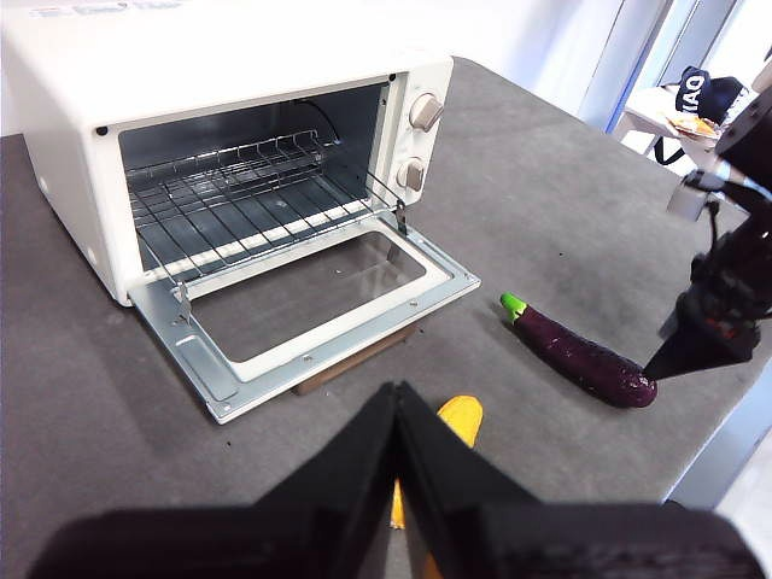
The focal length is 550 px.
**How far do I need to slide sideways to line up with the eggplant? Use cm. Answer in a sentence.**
To line the gripper up with the eggplant, it needs to move 20.0 centimeters to the right.

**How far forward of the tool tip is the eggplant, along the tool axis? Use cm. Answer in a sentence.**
Measured along the approach axis, the fingertips are short of the eggplant by 35.0 centimeters.

